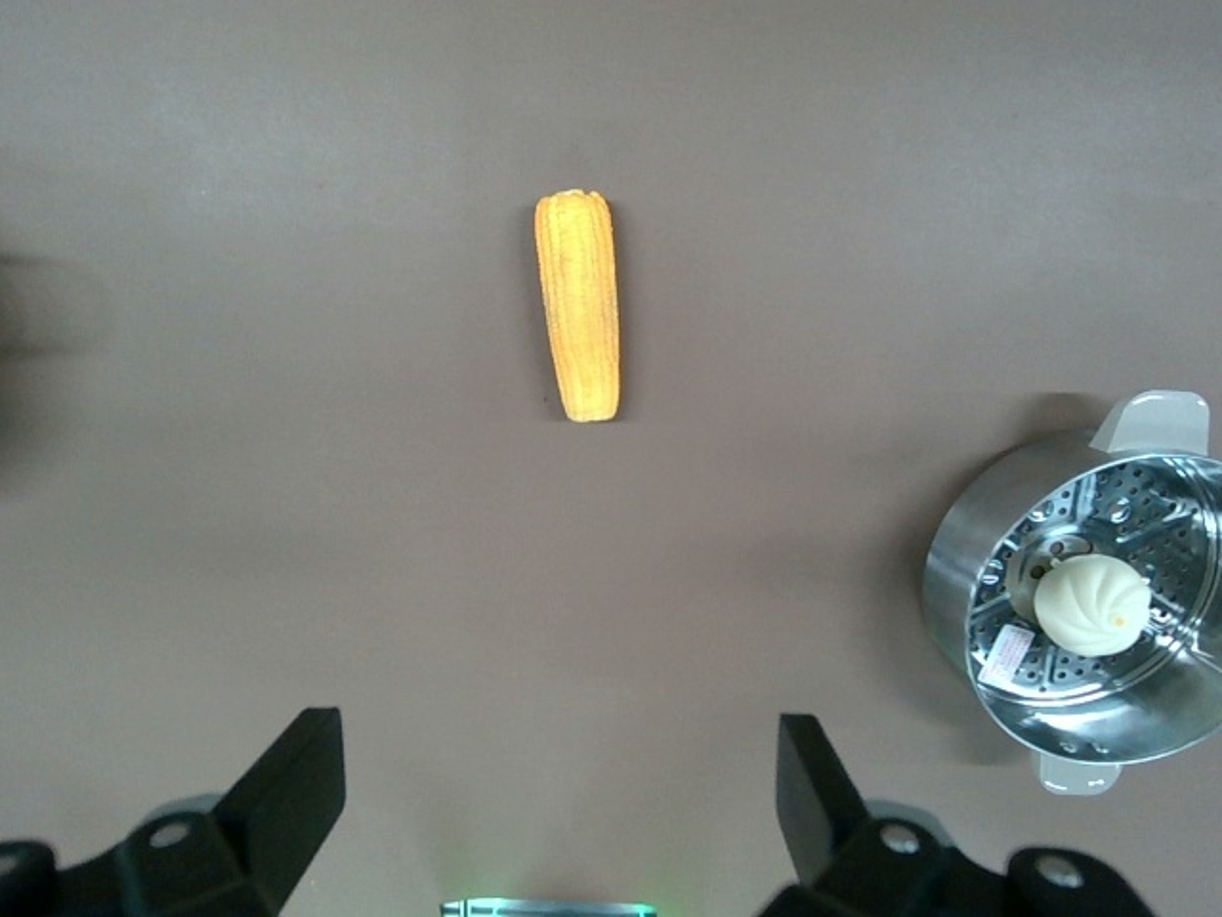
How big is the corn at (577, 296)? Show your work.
True size ≈ 15.3 cm
Opposite edges: (570, 191), (587, 422)
Apparent size = √((587 - 570)² + (422 - 191)²) = 232 px
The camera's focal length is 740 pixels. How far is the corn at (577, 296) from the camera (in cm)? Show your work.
Depth = focal length × true size / apparent size = 740 × 15.3 / 232 = 48.8 cm
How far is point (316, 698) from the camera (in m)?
0.61
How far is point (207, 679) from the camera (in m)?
0.61
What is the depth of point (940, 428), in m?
0.56
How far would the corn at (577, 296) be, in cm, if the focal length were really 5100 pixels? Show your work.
Depth = focal length × true size / apparent size = 5100 × 15.3 / 232 = 336.3 cm
